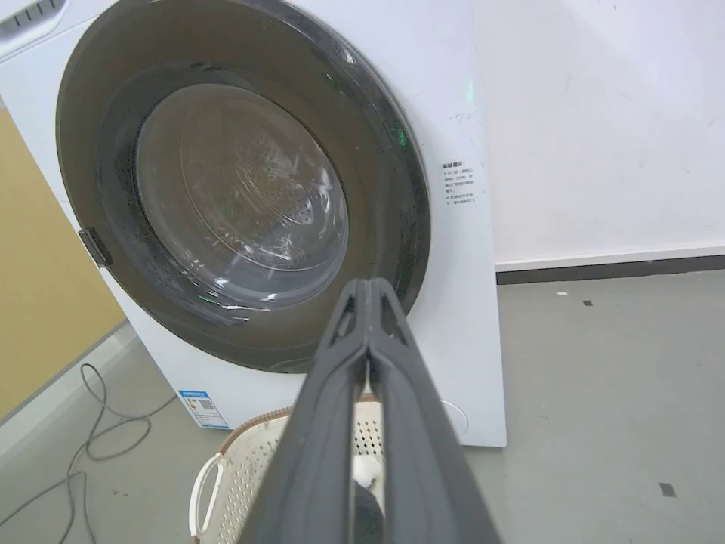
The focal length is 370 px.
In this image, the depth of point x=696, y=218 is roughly 0.797 meters.
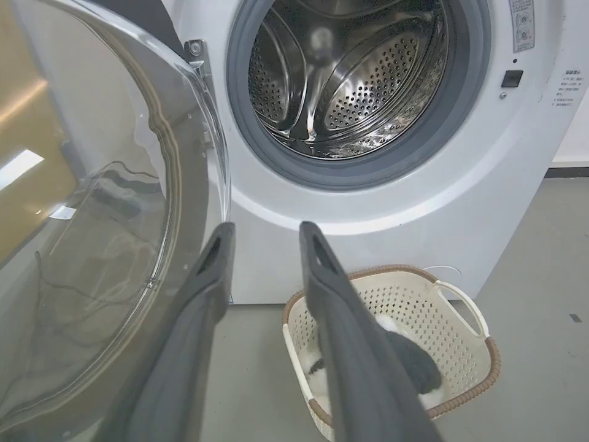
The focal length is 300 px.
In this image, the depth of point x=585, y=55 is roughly 0.356 meters.
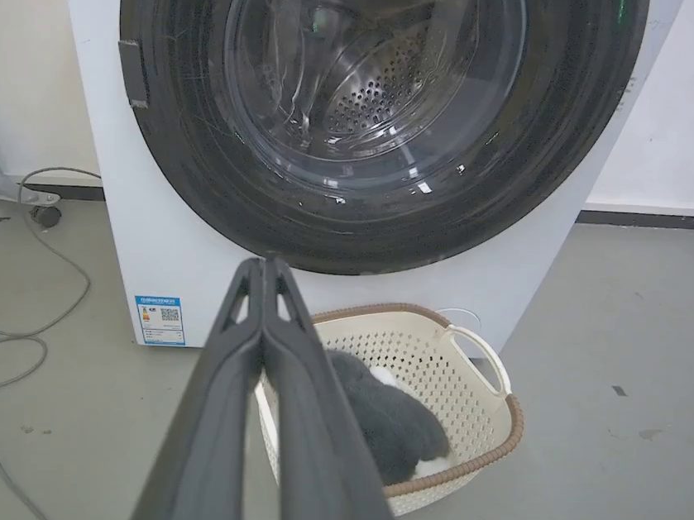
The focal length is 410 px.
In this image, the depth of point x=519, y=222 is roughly 0.562 meters.
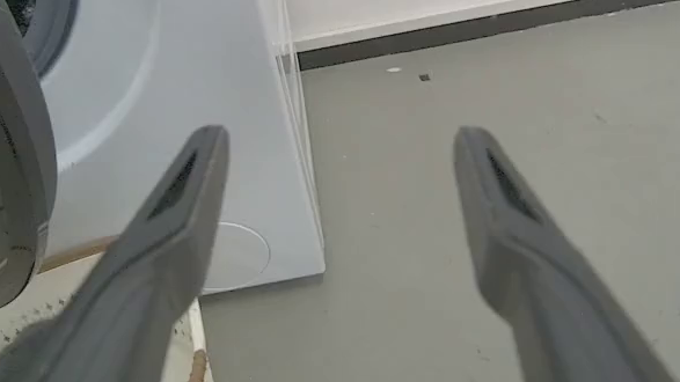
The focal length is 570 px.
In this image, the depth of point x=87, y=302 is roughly 0.075 meters.
